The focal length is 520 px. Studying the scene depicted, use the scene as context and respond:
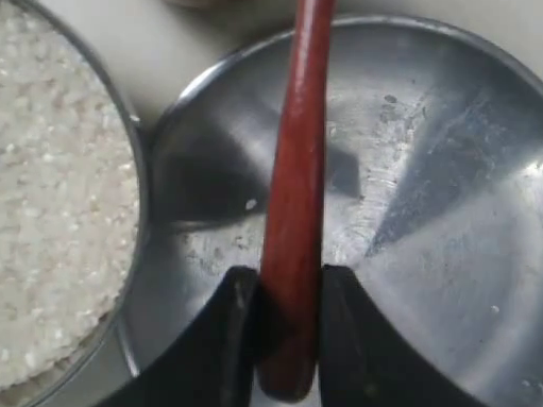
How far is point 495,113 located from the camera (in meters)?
0.209

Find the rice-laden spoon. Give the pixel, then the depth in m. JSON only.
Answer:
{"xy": [306, 122], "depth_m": 0.107}

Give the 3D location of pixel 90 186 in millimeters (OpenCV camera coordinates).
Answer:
(-54, -5, 160)

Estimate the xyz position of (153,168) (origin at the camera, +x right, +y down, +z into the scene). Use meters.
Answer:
(-0.044, -0.013, 0.198)

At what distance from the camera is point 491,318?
0.232 m

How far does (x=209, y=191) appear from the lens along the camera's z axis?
0.214 m

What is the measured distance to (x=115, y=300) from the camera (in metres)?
0.163

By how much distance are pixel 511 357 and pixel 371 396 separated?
191 millimetres

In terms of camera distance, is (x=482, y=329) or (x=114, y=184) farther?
(x=482, y=329)

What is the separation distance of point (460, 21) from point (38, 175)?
0.174m

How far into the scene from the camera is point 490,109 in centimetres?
20.9

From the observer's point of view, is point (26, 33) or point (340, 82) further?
point (340, 82)

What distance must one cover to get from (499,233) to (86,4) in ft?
0.635

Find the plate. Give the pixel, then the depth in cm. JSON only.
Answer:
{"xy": [465, 207], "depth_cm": 22.2}

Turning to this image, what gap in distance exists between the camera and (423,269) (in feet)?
0.744

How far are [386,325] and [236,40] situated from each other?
15.1cm

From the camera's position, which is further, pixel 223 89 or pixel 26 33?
pixel 223 89

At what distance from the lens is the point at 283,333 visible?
0.355 ft

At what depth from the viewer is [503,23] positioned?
0.217m
